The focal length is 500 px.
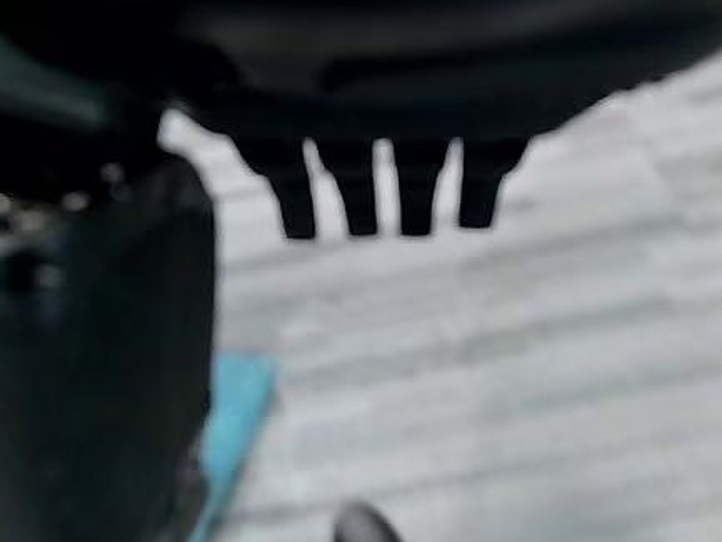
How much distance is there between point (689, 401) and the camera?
55.3cm

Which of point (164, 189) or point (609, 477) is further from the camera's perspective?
point (609, 477)

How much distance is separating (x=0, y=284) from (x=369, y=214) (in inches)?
3.62

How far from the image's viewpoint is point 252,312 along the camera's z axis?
0.718m

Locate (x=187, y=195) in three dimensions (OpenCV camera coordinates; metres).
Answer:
(-0.028, -0.012, 0.083)

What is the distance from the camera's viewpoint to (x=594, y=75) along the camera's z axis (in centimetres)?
5.7

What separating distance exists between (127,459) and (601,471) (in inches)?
23.04

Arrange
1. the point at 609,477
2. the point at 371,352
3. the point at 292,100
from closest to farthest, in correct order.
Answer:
the point at 292,100 → the point at 609,477 → the point at 371,352

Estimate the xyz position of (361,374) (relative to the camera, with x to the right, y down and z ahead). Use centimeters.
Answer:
(0.1, 13.3, 65.1)

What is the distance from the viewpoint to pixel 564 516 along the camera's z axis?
537 mm

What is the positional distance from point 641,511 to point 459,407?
0.221 m

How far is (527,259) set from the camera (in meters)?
0.666

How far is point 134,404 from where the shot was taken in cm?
8.3

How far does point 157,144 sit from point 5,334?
3.2 cm

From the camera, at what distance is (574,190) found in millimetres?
692

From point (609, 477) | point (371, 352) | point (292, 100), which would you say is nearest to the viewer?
point (292, 100)

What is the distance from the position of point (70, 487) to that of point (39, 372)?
0.022 metres

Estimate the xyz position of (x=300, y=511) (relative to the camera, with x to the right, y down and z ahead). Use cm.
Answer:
(-6.8, 27.8, 60.2)

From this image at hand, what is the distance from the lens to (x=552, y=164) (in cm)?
71.5

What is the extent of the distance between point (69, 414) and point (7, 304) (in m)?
0.019

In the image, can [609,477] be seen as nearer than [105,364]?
No

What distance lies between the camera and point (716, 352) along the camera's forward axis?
1.864 ft

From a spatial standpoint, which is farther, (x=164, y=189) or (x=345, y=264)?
(x=345, y=264)
